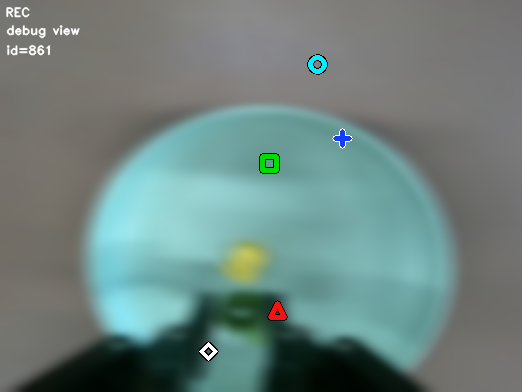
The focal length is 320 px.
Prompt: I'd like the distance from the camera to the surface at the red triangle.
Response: 5.4 in

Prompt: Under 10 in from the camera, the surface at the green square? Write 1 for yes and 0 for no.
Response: 1

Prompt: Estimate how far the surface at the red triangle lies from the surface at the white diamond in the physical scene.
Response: 1.5 in

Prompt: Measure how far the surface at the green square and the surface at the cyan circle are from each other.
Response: 2.2 in

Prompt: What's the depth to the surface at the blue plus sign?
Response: 6.0 in

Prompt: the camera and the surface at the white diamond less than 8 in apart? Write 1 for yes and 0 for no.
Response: 1

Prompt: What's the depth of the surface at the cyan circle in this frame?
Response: 6.3 in

